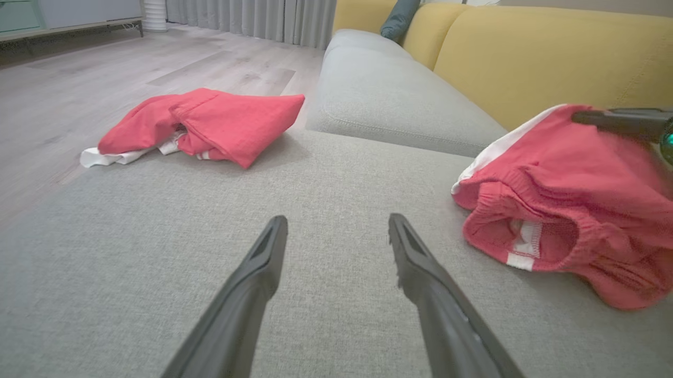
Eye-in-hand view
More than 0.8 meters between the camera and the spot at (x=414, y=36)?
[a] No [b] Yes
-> b
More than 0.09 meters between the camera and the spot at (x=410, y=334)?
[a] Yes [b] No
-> a
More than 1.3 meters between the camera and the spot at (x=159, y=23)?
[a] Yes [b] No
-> a
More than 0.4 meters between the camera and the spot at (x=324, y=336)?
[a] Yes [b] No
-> b
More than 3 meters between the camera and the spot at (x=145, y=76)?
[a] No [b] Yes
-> a
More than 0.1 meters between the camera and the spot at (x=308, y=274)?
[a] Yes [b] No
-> a
